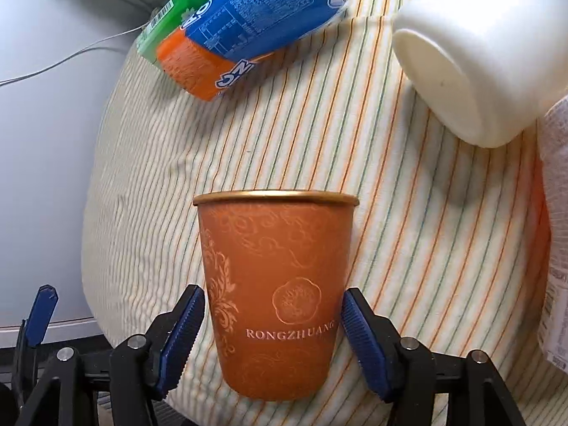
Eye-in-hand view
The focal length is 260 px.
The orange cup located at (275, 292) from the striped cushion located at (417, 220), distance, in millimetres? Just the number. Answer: 73
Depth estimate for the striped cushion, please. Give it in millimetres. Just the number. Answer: 107
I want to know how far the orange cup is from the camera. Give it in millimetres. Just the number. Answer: 87
